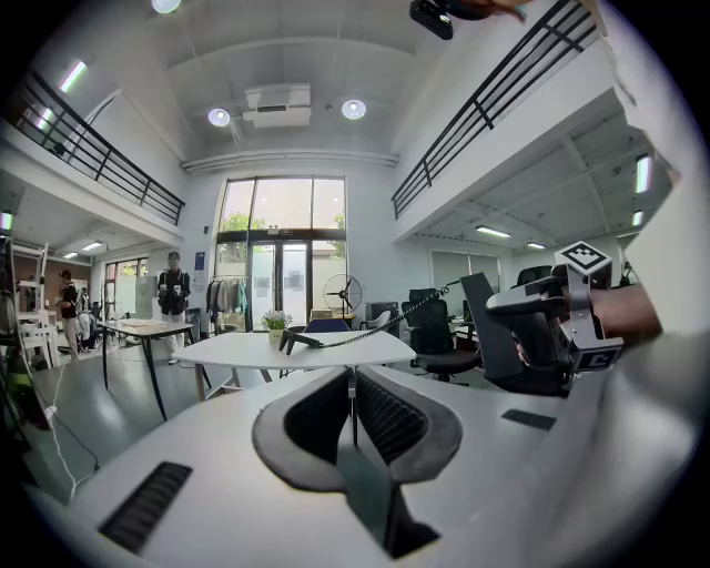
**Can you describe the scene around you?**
You are in a bright, high-ceilinged room with white walls and railed upper levels on both sides. White tables and black office chairs stand on the floor, and tall windows with a door fill part of the far wall. A couple of people are standing over on the left side.

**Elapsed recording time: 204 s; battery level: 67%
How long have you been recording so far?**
You have been recording for 204 seconds.

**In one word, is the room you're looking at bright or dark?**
Bright

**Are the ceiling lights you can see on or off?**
Switched on

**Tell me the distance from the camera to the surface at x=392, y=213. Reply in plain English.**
14.0 feet from the camera.

